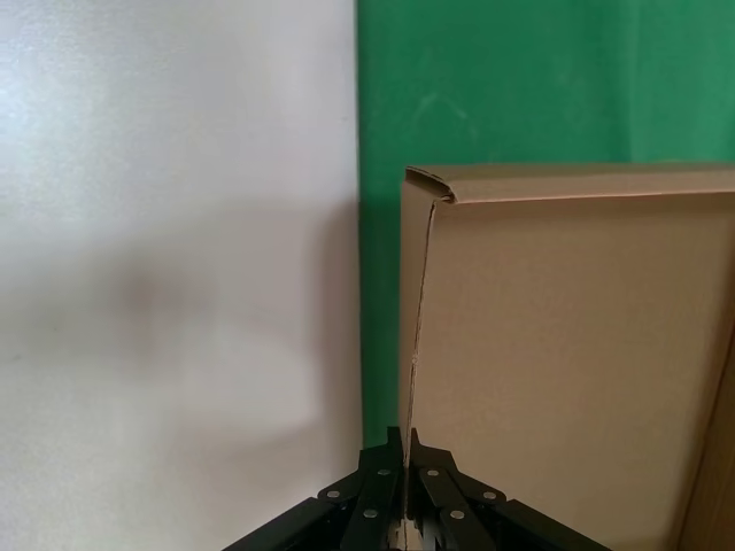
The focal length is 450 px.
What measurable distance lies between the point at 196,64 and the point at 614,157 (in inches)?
12.40

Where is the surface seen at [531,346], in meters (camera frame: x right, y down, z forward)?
(0.071, 0.030, 0.199)

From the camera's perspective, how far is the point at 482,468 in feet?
0.693

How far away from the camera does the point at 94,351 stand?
0.161m

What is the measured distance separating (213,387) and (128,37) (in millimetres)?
137

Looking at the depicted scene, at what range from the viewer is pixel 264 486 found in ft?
0.699

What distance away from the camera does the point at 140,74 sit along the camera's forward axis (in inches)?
6.28

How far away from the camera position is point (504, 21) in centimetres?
26.4

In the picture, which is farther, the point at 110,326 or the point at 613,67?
the point at 613,67

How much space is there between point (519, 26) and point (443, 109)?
0.270 ft

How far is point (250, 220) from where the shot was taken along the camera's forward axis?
19.3cm

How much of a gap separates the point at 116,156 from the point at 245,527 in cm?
17.1

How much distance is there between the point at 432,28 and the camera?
0.236m

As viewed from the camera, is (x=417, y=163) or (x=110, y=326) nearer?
(x=110, y=326)

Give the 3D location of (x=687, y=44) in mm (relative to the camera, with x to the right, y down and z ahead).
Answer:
(279, -206, 391)

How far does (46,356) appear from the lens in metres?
0.152

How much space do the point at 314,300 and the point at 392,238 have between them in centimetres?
5.4

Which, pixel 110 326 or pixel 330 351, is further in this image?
pixel 330 351

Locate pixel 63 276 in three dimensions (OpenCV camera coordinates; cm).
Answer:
(-10.5, -0.1, 15.3)

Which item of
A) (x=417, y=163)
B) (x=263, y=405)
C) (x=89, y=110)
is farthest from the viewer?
(x=417, y=163)

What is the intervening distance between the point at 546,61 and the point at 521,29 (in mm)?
30

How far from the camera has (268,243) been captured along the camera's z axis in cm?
19.9

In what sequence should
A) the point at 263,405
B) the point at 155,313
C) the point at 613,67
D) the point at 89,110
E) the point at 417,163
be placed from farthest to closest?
the point at 613,67
the point at 417,163
the point at 263,405
the point at 155,313
the point at 89,110
